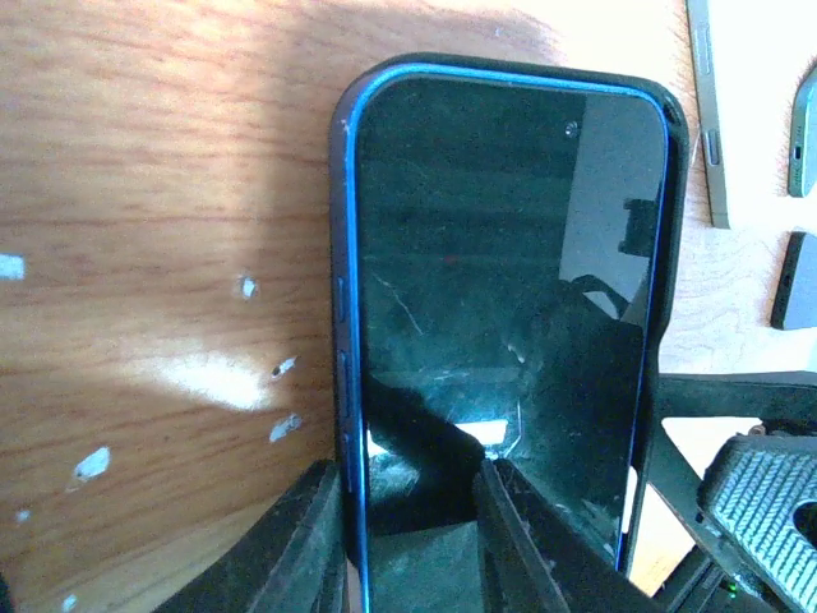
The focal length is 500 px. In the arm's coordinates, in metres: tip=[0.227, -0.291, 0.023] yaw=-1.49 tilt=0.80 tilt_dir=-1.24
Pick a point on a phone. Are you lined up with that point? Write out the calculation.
Phone: pixel (508, 194)
Where the gripper would land, going straight down: (411, 491)
Error right in the image ≈ 0.016 m
Error up in the image ≈ 0.055 m
Image right, in the arm's axes = (cos(yaw), sin(yaw)) = (cos(-1.49), sin(-1.49)) = (0.081, -0.997)
Image up, in the arm's axes = (-sin(yaw), cos(yaw)) = (0.997, 0.081)
Move = error right × image right + error up × image up = 0.016 × (0.081, -0.997) + 0.055 × (0.997, 0.081) = (0.056, -0.011) m
New position = tip + move = (0.227, -0.291) + (0.056, -0.011) = (0.283, -0.302) m
Distance to move = √(0.056² + (-0.011)²) = 0.057 m
Lined up (within 0.02 m)? 0.057 ≥ 0.02, so no
